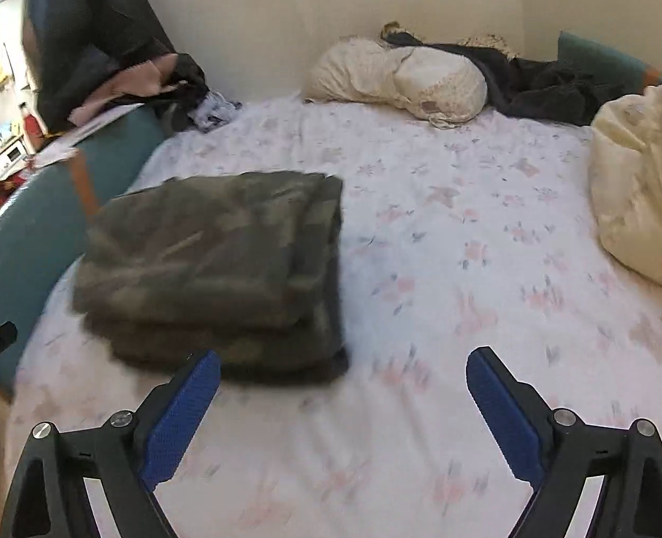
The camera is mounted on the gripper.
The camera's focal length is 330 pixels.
Q1. Which of the two, the bedsheet at (461,248) or pixel (74,205), is further from the camera?
A1. Pixel (74,205)

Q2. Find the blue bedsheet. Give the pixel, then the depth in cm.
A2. Not in the image

